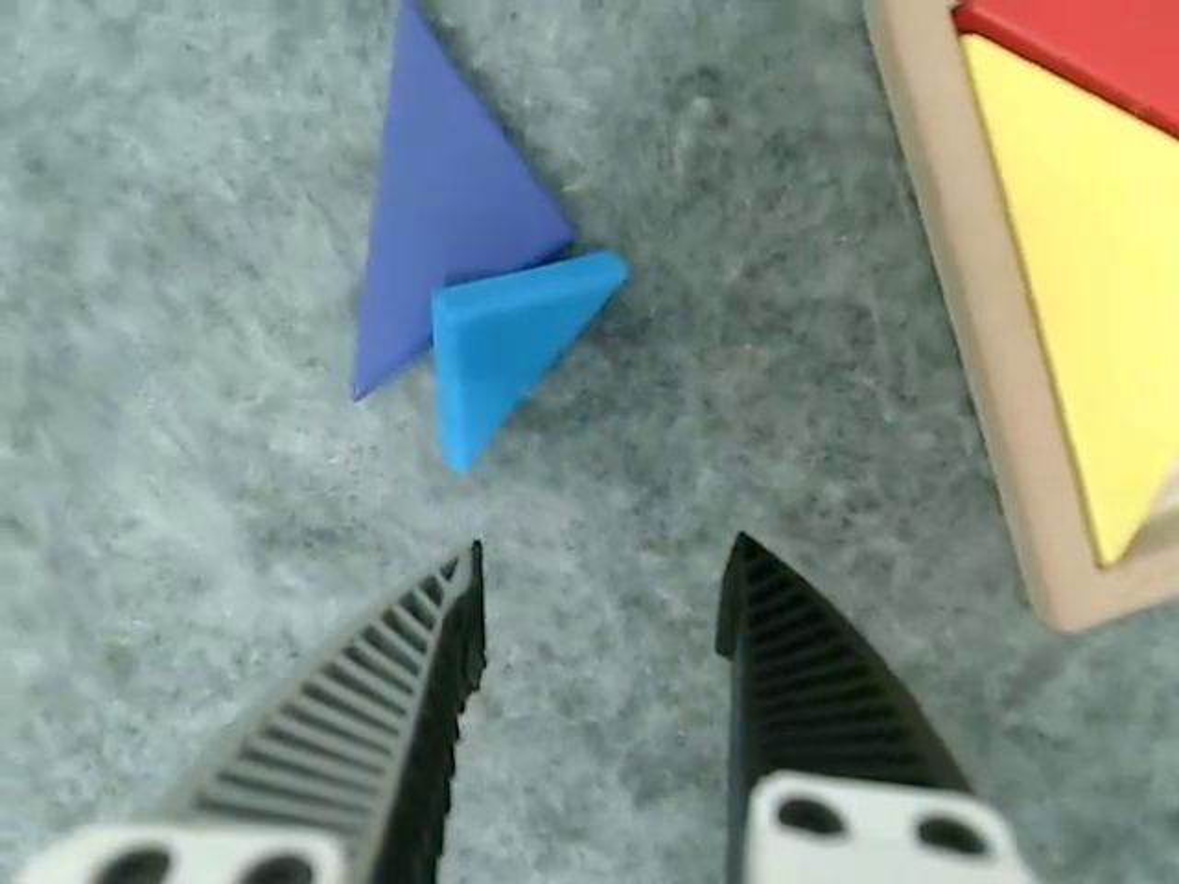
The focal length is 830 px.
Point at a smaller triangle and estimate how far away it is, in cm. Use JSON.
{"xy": [505, 326], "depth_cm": 13.8}
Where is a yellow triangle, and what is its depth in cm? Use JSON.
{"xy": [1091, 174], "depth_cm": 14.1}
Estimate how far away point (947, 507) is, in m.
0.16
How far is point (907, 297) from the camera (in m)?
0.15
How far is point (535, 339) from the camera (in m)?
0.14
